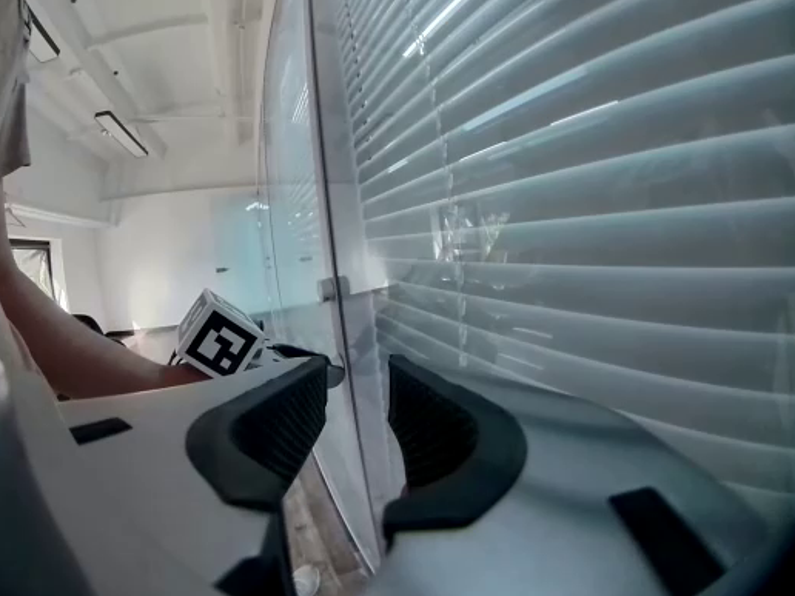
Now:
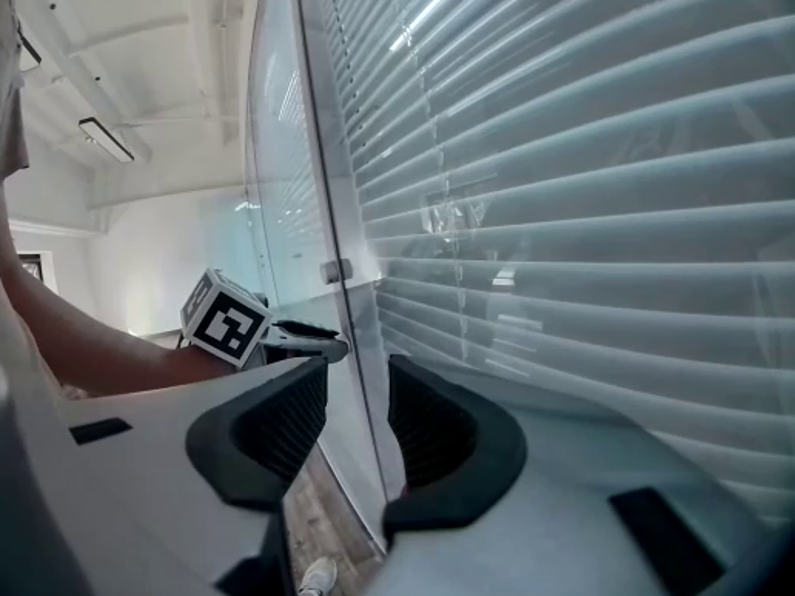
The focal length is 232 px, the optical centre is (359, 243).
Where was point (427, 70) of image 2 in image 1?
[439, 80]
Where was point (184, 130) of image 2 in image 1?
[199, 128]
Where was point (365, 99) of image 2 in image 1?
[376, 107]
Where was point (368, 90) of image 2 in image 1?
[379, 97]
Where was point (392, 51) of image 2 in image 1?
[404, 58]
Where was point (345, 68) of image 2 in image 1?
[356, 75]
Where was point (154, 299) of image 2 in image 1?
[160, 294]
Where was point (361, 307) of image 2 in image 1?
[361, 326]
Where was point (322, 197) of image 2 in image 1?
[327, 206]
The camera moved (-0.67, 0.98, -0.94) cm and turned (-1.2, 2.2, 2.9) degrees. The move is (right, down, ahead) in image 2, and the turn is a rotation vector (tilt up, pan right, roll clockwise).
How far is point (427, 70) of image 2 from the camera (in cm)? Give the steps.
Same point in image 1: (439, 80)
Lens distortion: too large to triangulate
Estimated depth ≈ 15.9 cm
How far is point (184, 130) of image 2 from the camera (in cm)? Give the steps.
Same point in image 1: (199, 128)
Lens distortion: too large to triangulate
Estimated depth ≈ 326.4 cm
